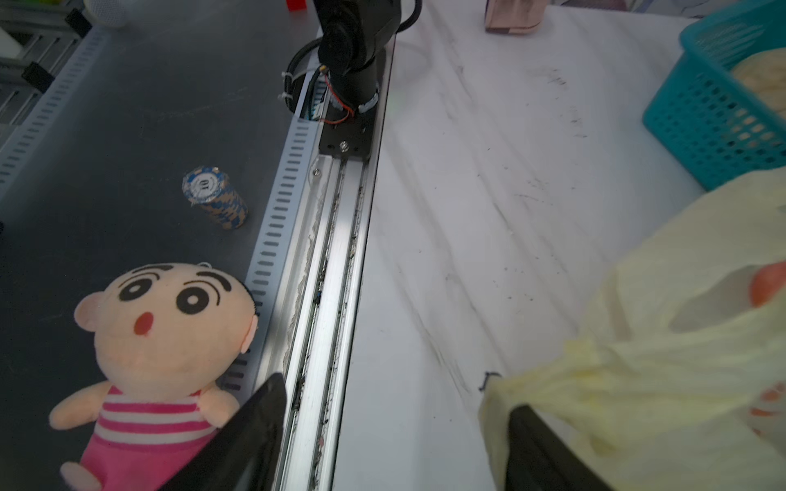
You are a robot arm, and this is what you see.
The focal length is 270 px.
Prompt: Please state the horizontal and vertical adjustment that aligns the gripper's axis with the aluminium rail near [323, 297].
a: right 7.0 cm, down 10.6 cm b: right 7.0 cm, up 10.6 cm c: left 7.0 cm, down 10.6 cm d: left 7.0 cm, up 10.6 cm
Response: c

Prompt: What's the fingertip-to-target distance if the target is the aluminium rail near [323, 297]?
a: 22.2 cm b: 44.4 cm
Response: a

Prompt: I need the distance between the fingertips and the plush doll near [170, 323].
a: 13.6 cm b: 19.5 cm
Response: b

